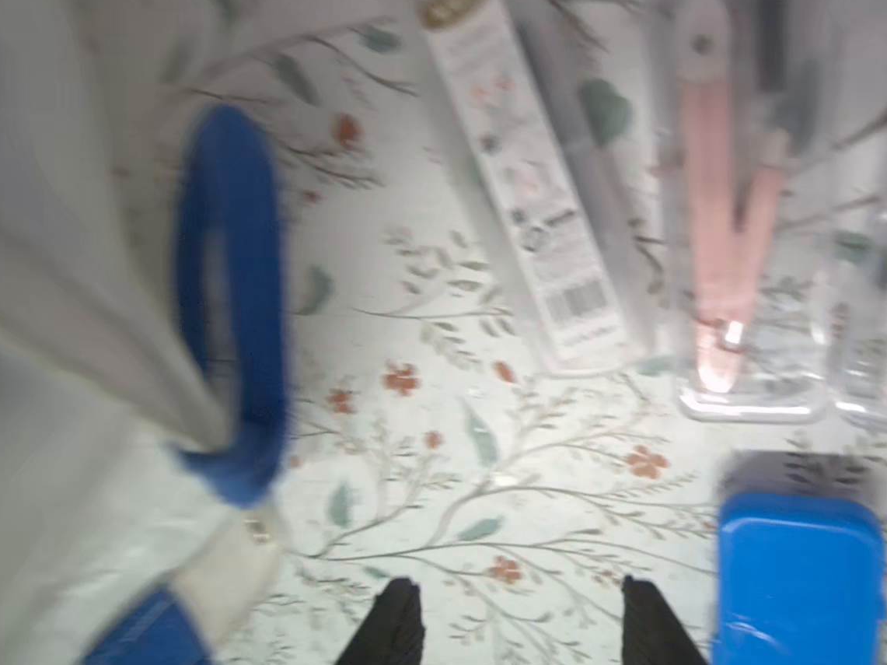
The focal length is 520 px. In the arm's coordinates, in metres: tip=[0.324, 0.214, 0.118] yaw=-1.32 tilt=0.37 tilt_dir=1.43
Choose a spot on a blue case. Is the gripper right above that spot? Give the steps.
Blue case: pixel (799, 547)
Going straight down, the gripper lands at: (621, 374)
Gap right in the picture ≈ 0.065 m
Gap up in the picture ≈ -0.042 m
Picture right, in the arm's axes = (cos(yaw), sin(yaw)) = (cos(-1.32), sin(-1.32)) = (0.248, -0.969)
Picture up, in the arm's axes = (-sin(yaw), cos(yaw)) = (0.969, 0.248)
Move = gap right × picture right + gap up × picture up = 0.065 × (0.248, -0.969) + (-0.042) × (0.969, 0.248) = (-0.025, -0.073) m
New position = tip + move = (0.324, 0.214) + (-0.025, -0.073) = (0.299, 0.141) m
Length of the move = √((-0.025)² + (-0.073)²) = 0.077 m
Lined up (within 0.02 m)? 0.077 ≥ 0.02, so no
